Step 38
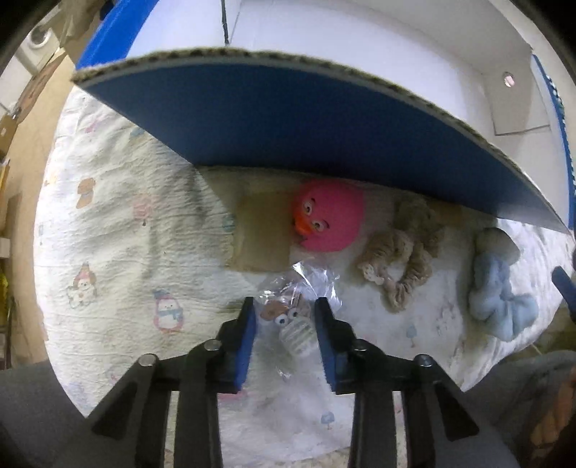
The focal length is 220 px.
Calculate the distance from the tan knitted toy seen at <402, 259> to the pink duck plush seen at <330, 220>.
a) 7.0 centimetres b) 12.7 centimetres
a
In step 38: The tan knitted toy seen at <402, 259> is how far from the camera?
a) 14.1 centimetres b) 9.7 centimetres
a
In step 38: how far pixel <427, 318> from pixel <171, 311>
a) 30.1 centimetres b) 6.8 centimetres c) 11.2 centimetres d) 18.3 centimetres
d
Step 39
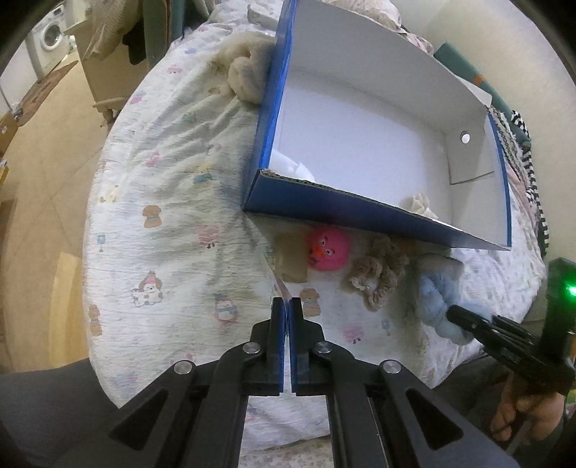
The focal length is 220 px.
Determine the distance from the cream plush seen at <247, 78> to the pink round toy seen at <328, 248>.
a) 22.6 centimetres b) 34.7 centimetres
a
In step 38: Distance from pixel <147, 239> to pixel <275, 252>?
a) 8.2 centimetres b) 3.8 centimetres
a
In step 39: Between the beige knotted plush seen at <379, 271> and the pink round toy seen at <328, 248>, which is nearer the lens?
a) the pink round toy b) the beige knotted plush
a
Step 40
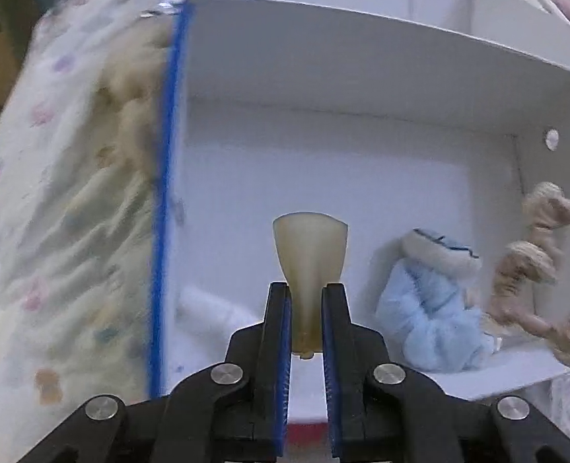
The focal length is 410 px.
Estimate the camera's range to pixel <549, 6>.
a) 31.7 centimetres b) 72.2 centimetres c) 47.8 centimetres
b
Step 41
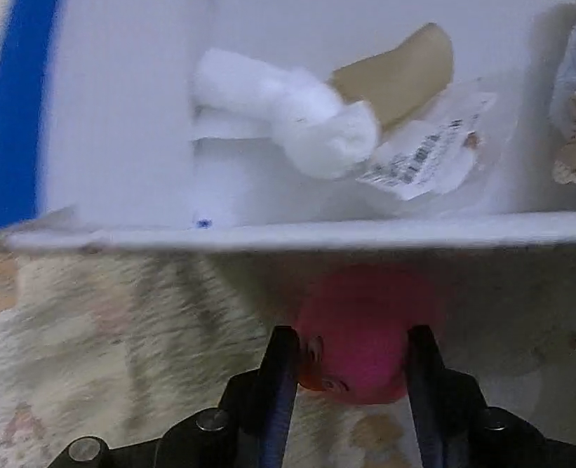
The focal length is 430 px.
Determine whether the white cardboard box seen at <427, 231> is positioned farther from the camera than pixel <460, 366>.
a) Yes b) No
b
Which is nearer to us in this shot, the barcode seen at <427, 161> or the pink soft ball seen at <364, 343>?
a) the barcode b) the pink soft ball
b
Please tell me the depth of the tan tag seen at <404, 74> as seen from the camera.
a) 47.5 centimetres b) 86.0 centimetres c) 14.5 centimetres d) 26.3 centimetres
c
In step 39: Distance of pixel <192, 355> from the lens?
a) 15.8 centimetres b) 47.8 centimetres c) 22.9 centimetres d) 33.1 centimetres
a
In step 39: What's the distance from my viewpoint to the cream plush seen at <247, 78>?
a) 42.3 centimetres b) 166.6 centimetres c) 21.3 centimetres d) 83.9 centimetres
c
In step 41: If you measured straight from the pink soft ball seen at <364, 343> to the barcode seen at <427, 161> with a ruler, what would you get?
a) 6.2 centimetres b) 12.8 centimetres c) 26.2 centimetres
a
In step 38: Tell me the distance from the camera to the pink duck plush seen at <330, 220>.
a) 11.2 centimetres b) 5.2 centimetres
a
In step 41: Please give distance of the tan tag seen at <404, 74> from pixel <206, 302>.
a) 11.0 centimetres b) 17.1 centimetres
a
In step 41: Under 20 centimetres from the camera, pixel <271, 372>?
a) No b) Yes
b
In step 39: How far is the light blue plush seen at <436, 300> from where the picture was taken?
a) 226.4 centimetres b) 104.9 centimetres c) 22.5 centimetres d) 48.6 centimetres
c
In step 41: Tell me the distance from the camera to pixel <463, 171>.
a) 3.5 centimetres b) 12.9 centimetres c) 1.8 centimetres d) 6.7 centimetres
b
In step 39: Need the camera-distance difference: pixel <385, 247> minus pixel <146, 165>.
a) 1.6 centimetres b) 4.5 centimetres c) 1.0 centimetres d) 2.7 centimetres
b
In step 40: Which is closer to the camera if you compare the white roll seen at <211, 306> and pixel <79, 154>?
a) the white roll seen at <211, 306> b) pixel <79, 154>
a
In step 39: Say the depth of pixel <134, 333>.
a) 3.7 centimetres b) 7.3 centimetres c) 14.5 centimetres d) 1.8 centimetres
c
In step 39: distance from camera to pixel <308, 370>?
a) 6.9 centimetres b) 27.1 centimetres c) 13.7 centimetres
a
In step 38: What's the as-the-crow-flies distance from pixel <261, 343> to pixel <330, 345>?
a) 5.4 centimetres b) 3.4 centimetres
a
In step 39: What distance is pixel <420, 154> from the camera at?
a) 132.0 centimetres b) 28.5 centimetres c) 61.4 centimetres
b
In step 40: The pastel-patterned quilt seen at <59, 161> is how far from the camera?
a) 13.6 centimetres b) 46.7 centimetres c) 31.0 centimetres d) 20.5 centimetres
c
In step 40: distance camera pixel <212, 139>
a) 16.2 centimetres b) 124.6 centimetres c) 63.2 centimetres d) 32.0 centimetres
d
